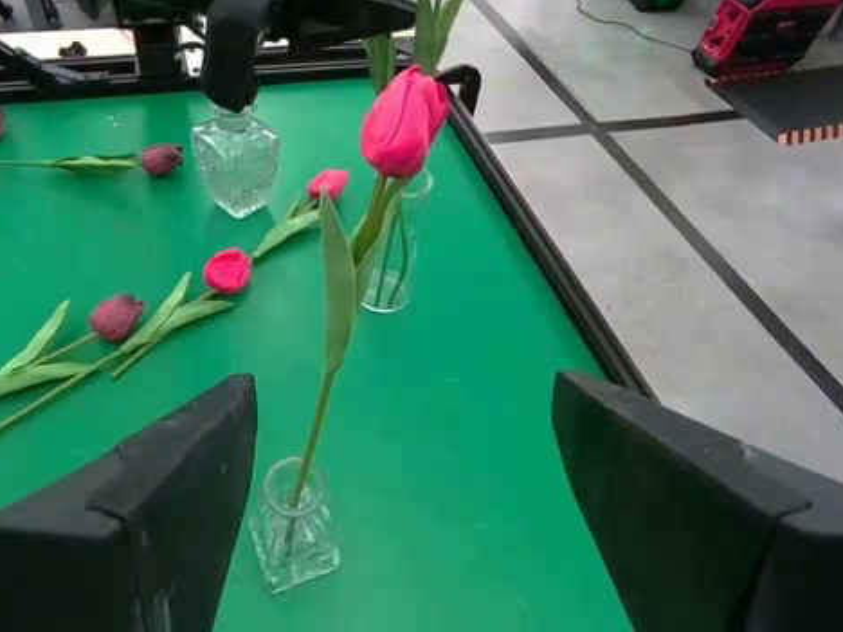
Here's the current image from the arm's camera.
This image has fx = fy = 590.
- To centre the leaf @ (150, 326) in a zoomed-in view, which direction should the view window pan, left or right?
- Left
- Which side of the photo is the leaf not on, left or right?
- Right
